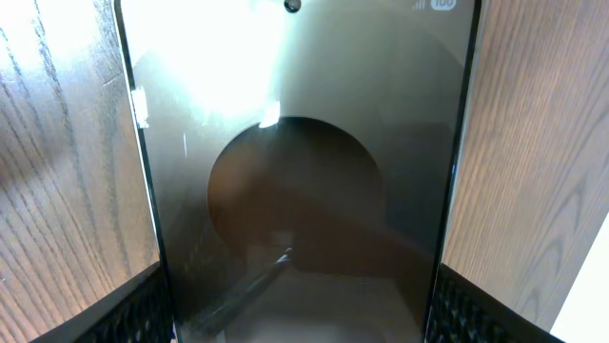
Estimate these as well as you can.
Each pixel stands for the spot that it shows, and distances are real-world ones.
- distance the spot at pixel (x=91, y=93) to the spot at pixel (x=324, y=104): 15.7 centimetres
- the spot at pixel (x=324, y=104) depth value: 7.9 centimetres
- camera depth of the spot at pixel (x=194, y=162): 8.3 centimetres
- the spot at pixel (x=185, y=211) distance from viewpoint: 8.5 centimetres
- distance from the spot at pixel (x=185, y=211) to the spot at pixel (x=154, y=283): 2.0 centimetres
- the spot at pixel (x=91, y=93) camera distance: 17.1 centimetres
